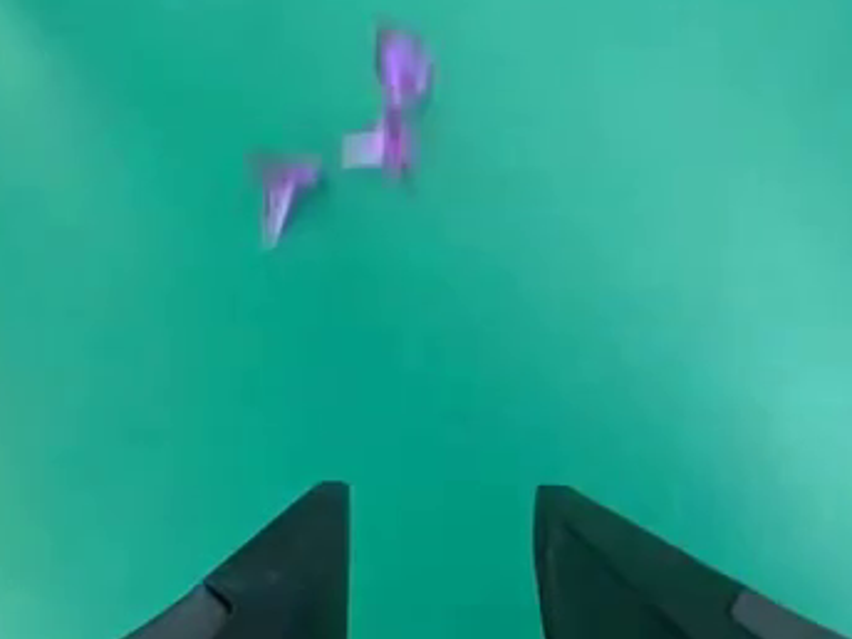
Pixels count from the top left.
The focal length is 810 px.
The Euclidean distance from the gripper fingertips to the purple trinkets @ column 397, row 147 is 149mm.
